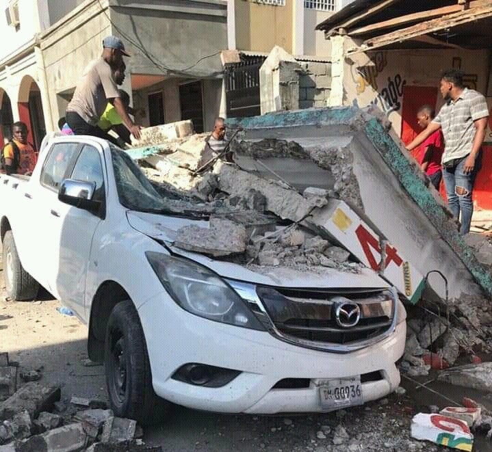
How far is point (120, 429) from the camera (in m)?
2.457
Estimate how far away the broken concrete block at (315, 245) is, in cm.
294.9
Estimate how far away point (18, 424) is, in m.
2.520
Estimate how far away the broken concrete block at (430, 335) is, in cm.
361.1
